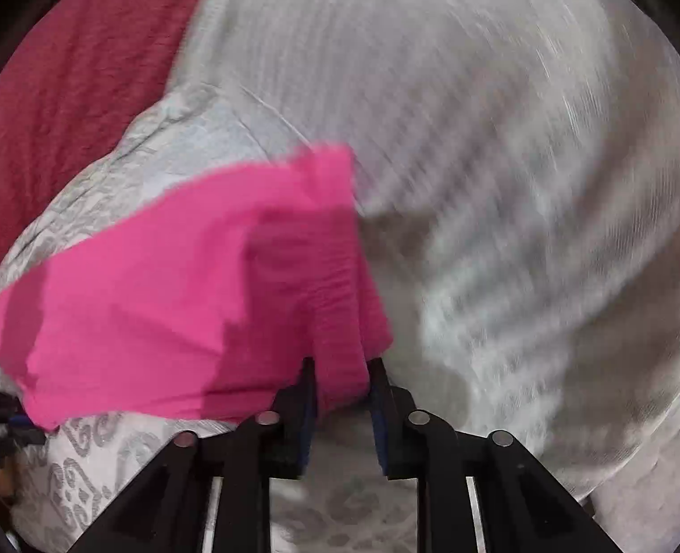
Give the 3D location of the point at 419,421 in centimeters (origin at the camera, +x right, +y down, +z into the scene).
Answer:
(2.3, 4.1, 6.9)

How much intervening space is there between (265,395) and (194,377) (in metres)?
0.039

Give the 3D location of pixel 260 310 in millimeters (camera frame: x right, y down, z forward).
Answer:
(-38, 16, 127)

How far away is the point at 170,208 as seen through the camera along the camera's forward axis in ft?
0.538

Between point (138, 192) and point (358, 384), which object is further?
point (138, 192)

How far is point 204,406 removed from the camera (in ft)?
0.366

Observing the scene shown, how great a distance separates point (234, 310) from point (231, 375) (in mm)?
32

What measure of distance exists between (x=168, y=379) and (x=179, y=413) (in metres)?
0.018

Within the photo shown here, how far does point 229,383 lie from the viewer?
11.5cm

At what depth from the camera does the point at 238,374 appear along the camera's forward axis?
11.7cm

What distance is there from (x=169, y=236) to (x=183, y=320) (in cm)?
6.2

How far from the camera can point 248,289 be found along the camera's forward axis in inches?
5.19

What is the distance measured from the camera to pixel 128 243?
0.152 m

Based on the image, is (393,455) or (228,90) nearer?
(393,455)

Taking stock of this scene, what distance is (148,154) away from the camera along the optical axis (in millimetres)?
237

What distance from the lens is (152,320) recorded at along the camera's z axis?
12.6cm

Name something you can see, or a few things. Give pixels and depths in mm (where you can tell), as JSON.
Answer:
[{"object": "pink pants", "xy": [187, 294], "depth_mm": 133}, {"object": "dark red blanket", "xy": [66, 88]}]

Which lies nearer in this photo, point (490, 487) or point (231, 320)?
point (490, 487)
